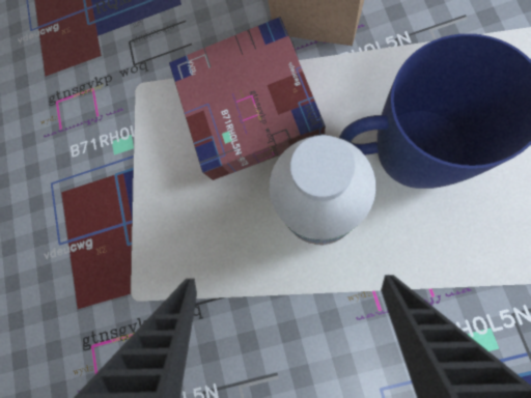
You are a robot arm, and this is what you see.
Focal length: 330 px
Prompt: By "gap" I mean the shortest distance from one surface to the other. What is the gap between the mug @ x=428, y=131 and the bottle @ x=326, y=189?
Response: 1.3cm

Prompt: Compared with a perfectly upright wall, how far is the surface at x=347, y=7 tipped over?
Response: 0 deg

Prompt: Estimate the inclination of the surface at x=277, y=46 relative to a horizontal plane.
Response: 0 deg

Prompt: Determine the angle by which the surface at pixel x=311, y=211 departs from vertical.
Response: 33 deg

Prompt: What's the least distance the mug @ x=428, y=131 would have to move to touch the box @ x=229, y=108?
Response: 2.2cm

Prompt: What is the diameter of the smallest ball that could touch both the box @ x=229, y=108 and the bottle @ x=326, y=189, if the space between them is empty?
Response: 3.0cm

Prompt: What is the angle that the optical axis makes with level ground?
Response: 76 deg

